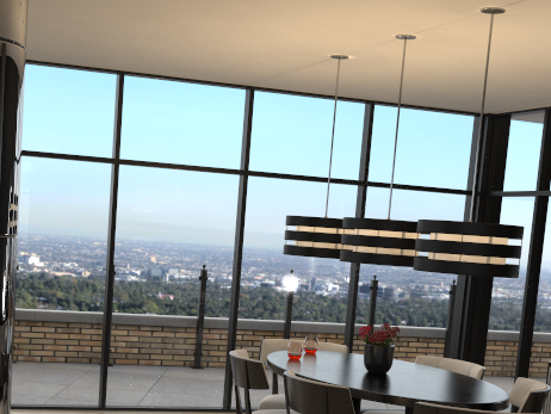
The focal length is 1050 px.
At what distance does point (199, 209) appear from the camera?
8.86 meters

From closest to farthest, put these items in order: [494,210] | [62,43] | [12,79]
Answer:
1. [12,79]
2. [62,43]
3. [494,210]

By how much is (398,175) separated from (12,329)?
6.44m

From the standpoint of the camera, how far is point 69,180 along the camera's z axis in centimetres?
847

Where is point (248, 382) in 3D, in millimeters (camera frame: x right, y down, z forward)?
(-157, 1039, 6224)

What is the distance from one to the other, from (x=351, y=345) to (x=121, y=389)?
2.10m

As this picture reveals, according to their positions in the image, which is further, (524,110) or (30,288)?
(524,110)

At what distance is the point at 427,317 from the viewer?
9638 mm

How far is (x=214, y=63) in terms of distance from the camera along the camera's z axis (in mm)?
7921

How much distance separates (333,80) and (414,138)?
1.48 metres

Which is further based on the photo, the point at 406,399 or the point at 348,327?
the point at 348,327

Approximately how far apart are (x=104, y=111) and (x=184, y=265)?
140 centimetres

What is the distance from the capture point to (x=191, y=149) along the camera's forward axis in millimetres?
8836

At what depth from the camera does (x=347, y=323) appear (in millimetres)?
9351

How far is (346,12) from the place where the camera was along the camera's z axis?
19.2ft

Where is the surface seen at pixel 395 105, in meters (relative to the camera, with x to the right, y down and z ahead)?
(1.03, -0.85, 9.44)

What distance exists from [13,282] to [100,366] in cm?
530

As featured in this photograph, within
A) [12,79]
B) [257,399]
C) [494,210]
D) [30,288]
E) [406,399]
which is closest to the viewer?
[12,79]

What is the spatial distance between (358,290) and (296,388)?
3.89m

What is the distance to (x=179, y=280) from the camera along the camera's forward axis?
8794 millimetres

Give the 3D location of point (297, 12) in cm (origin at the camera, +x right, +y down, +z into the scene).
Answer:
(11, -103, 595)

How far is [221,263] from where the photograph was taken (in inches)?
352

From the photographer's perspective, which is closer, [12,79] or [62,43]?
[12,79]
